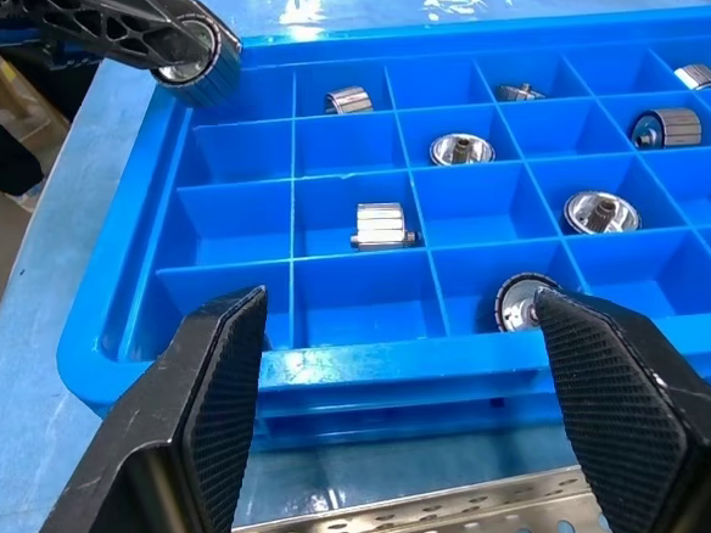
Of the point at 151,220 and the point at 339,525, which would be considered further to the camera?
the point at 151,220

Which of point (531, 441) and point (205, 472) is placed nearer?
point (205, 472)

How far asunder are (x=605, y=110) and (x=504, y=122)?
5.1 cm

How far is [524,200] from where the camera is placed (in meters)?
0.215

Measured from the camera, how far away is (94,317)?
0.471 feet

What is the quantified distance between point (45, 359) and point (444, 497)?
16.5cm

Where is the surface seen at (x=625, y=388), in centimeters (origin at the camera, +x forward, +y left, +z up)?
(7.1, -4.0, -1.8)

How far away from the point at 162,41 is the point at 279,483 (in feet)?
0.554

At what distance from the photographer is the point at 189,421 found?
6.2 cm

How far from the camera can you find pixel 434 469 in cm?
17.1

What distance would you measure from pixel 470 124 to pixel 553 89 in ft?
0.242

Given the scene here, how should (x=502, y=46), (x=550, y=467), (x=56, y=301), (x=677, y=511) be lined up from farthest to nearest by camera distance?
(x=502, y=46) → (x=56, y=301) → (x=550, y=467) → (x=677, y=511)

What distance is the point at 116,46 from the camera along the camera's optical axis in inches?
6.96

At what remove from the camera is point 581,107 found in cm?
24.2

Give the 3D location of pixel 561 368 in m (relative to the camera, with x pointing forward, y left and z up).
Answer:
(0.094, -0.040, -0.020)

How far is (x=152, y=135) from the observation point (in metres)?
0.205

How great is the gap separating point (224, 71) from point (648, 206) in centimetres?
18.9

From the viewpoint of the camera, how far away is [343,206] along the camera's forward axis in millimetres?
220

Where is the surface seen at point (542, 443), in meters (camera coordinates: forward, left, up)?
(0.175, -0.068, -0.064)

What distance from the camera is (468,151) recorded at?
23.6 cm

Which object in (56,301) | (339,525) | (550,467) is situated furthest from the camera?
(56,301)

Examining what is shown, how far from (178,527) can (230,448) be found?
1.4 centimetres

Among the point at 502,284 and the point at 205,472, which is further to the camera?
the point at 502,284
